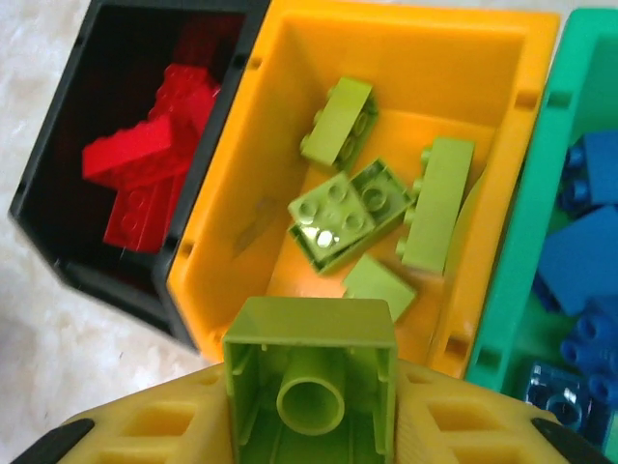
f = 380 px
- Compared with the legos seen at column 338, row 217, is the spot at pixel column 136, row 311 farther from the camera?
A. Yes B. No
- A. Yes
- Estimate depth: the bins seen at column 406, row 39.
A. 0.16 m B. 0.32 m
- A. 0.16 m
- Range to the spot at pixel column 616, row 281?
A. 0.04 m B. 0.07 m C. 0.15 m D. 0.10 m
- C. 0.15 m
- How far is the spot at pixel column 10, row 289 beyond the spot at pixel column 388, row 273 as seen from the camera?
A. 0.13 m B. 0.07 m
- A. 0.13 m
